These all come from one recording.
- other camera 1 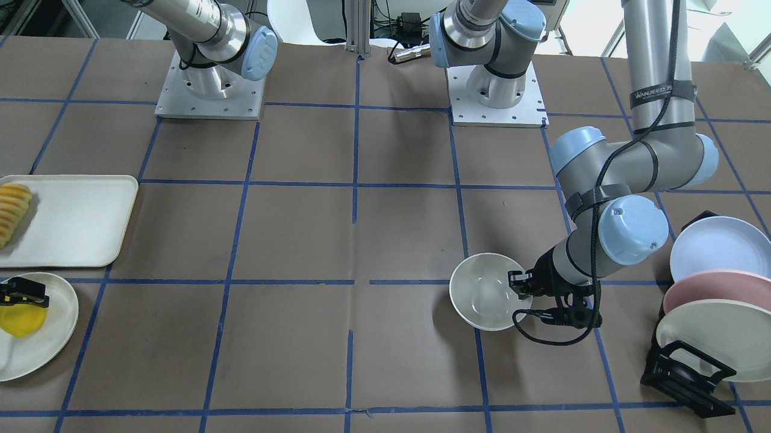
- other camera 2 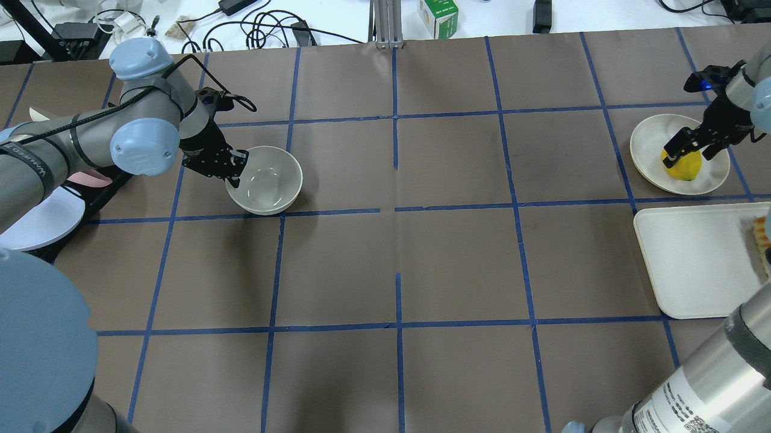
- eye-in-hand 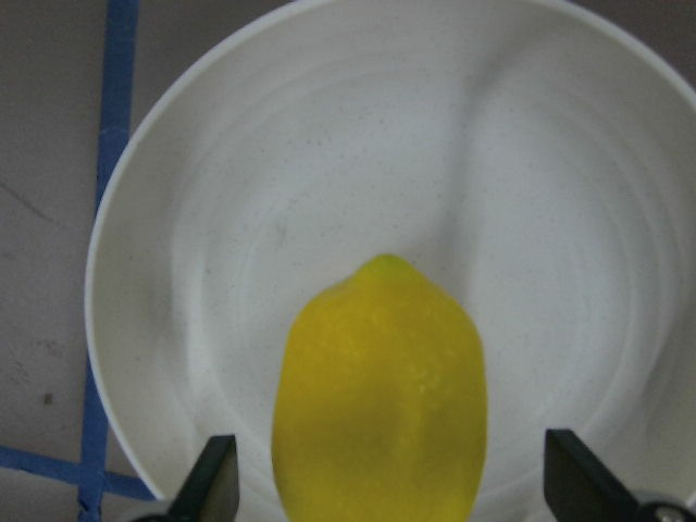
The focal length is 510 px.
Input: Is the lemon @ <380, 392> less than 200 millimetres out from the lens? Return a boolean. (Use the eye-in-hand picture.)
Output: true
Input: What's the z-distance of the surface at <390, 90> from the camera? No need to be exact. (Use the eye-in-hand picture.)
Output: 149 millimetres from the camera.
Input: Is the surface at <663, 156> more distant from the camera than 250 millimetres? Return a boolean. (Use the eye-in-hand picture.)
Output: false
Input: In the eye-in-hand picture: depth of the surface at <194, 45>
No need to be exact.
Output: It's 157 millimetres away.
